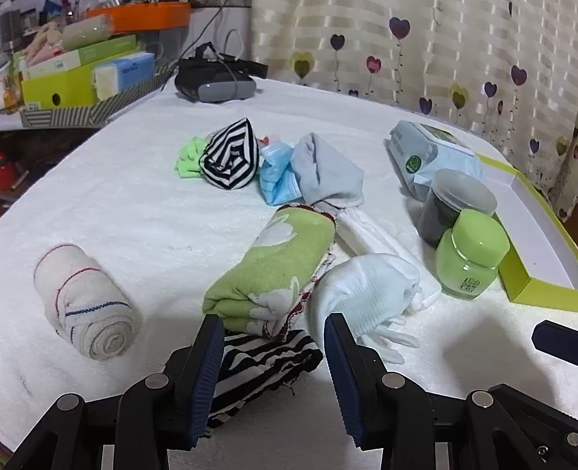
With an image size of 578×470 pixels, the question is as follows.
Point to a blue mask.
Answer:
[275,180]

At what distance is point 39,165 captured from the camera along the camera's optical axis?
30.27 inches

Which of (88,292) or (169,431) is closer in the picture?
(169,431)

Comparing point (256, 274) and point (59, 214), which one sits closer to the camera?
point (256, 274)

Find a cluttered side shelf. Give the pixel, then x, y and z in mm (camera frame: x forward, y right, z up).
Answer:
(74,73), at (393, -378, 295)

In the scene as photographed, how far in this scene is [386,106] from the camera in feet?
2.000

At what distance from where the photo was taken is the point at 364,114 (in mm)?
538

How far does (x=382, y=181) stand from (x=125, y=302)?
11.87 inches

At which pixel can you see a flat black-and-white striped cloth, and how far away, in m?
(267, 360), 0.131 m

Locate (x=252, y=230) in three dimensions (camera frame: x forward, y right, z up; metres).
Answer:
(0.255, -0.031, 0.004)

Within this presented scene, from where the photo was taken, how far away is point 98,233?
0.226 meters

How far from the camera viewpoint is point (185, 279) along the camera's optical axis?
8.12 inches

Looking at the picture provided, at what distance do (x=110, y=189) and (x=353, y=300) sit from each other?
10.11 inches

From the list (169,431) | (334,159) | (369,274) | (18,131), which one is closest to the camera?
(169,431)

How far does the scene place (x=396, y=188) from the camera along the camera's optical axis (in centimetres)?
34.4

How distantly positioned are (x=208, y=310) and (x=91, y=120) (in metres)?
0.441

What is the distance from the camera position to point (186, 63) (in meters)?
0.447

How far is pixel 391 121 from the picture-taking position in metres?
0.537

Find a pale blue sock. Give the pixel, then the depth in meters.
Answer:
(328,173), 0.261 meters

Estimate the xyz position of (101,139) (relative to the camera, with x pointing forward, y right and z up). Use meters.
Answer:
(0.356, -0.260, 0.136)

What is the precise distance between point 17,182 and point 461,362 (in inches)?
45.57

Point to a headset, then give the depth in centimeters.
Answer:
[218, 83], 46.9 centimeters

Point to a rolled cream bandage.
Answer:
(89,302)
